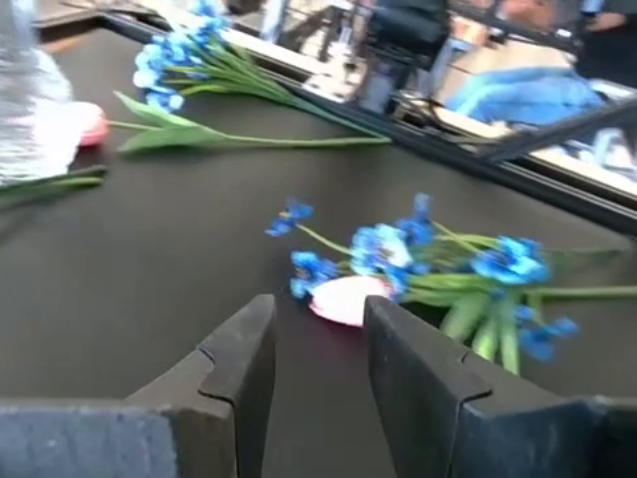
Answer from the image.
Q1. Verify: the point at (x=325, y=174) has smaller depth from the camera than the pink tulip near (x=352, y=299). Answer yes or no.
A1. no

Q2. Camera distance of the point at (x=564, y=355) (cm)?
A2. Around 31.9cm.

Q3. I'd like to know which is nearer the camera: the point at (x=28, y=302) or the point at (x=469, y=275).
A3. The point at (x=28, y=302), it seems.

Q4. Let me know the depth of the point at (x=201, y=377). Use cm.
A4. Approximately 6.2cm.

Q5. Quick check: how far is the point at (x=25, y=300) from the pink tulip near (x=352, y=299) (cm)?
A5. My estimate is 18.5cm.

Q6. how much farther is the point at (x=543, y=181) compared to the point at (x=25, y=300)
Use cm.
A6. I'd say 28.2cm.

Q7. Compute the norm of the vector from the point at (x=201, y=377) to the point at (x=28, y=302). Use cm.
A7. That's roughly 21.3cm.

